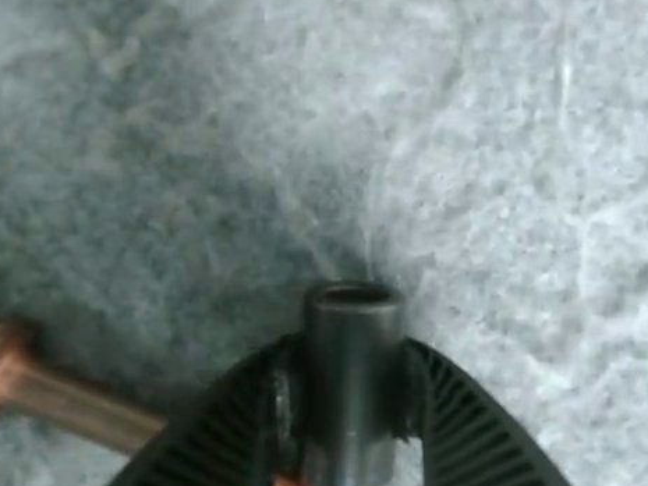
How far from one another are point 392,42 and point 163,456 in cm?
8.3

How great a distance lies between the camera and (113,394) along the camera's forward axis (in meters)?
0.117

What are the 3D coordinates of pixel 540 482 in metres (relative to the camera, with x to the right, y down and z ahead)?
(0.030, 0.033, 0.084)

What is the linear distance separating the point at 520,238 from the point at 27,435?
100 mm

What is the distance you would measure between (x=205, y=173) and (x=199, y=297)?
2.4 centimetres

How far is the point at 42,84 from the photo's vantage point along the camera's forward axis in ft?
0.408

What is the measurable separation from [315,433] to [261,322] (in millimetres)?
25

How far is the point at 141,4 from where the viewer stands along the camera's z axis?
0.123 m

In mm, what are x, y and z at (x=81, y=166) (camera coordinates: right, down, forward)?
(-45, -14, 124)

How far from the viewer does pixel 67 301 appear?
124 mm

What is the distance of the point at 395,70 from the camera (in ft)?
0.396

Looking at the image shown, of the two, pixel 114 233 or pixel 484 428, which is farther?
pixel 114 233

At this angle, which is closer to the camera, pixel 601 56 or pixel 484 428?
pixel 484 428

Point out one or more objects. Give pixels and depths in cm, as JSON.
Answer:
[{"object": "sleeve", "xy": [351, 407], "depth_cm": 10.3}]

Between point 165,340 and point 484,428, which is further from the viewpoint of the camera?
point 165,340

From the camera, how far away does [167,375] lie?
0.403ft

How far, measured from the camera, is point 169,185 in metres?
0.123

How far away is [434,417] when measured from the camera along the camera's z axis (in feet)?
0.321
